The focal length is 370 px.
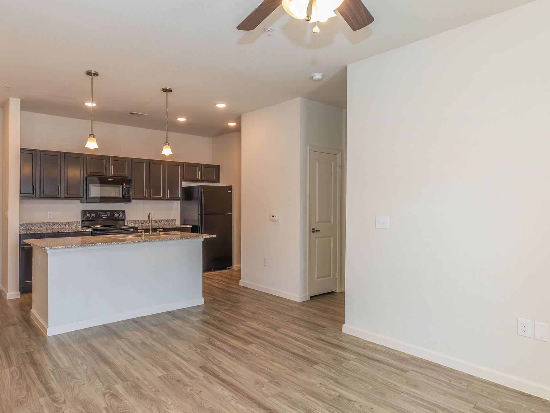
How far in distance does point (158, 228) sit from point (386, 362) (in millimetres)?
4197

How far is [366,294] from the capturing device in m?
3.44

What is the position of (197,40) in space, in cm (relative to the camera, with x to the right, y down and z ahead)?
(-64, -137, 314)

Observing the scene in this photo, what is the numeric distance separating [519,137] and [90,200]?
5.72 metres

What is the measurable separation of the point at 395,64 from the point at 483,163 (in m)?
1.18

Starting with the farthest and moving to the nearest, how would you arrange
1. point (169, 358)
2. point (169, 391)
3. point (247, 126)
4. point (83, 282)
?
point (247, 126), point (83, 282), point (169, 358), point (169, 391)

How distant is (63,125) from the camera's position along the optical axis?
19.6ft

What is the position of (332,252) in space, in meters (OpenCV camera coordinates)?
(0.82, 0.66, 5.23)

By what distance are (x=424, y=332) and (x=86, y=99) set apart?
4843 millimetres

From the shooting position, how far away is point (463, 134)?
111 inches

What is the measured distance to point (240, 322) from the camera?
12.9 feet

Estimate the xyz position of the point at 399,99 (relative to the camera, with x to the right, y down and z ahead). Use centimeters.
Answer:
(107, -92, 322)

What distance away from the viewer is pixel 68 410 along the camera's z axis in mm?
2235

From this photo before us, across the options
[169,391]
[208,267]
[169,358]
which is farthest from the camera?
[208,267]

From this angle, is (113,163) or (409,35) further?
(113,163)

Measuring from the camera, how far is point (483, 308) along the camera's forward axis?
105 inches

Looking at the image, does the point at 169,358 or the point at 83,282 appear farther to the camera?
the point at 83,282

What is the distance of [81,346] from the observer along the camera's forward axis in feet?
10.7

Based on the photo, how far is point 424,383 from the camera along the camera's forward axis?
8.42 feet

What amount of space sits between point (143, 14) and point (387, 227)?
2551mm

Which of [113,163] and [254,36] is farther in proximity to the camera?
[113,163]

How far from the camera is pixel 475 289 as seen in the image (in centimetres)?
272

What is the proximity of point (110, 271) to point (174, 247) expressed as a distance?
76 cm
